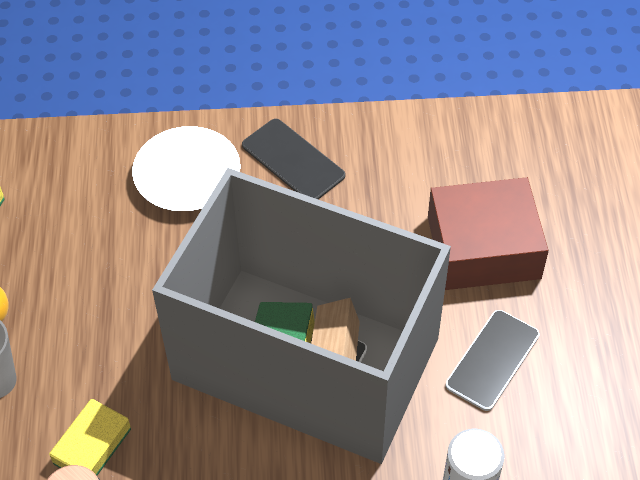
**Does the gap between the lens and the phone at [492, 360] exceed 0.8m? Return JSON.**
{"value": true}

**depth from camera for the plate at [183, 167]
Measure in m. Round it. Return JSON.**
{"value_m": 1.9}

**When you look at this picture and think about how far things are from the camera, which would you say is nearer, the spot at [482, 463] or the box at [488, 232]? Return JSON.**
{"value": "spot at [482, 463]"}

